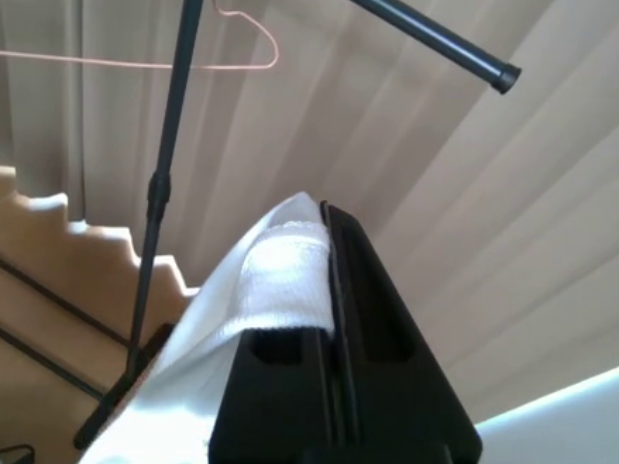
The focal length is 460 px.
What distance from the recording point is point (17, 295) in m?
1.28

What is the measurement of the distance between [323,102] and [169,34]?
34.8 cm

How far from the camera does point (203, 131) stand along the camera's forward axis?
3.671 feet

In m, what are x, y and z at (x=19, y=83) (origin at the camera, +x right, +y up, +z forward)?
(-0.761, 0.389, 1.160)

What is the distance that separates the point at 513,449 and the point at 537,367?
0.26m

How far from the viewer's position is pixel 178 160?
3.916 feet

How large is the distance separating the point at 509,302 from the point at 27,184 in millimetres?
1440

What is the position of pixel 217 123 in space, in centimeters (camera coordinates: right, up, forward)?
(-21.4, 25.3, 106.7)

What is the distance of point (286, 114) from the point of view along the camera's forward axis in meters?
0.99

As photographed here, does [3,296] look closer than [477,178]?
No

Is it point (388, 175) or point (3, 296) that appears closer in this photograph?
point (388, 175)

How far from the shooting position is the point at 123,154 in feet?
4.07

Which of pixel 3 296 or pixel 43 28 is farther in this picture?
pixel 3 296

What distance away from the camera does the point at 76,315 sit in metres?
1.30

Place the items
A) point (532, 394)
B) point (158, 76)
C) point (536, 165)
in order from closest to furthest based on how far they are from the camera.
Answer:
point (536, 165) → point (158, 76) → point (532, 394)

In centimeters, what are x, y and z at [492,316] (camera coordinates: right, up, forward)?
(42.9, -19.9, 109.6)

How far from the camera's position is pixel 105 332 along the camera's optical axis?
1303 millimetres

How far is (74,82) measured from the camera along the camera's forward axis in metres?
1.06

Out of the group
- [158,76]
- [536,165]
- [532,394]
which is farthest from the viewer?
[532,394]

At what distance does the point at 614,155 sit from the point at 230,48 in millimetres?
712

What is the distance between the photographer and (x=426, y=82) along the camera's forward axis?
0.82 meters

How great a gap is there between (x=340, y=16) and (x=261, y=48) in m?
0.16

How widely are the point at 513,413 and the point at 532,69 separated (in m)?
0.98
